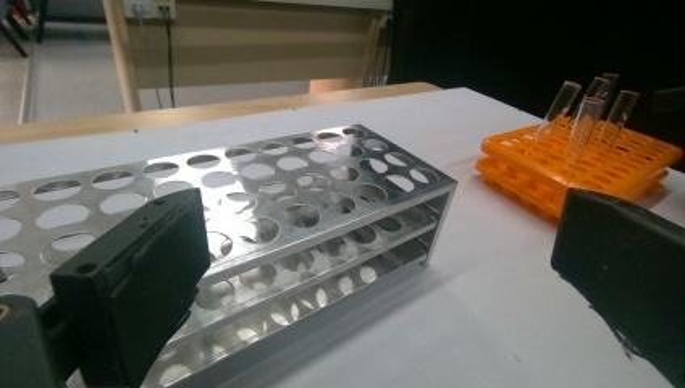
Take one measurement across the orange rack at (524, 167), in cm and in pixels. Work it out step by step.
True size ≈ 20.2 cm
Edge pixels: (478, 169), (661, 178)
Size in pixels = √((661 − 478)² + (178 − 169)²) = 183 px
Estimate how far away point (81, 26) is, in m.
3.447
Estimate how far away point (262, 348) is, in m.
0.192
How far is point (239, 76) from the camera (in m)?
1.652
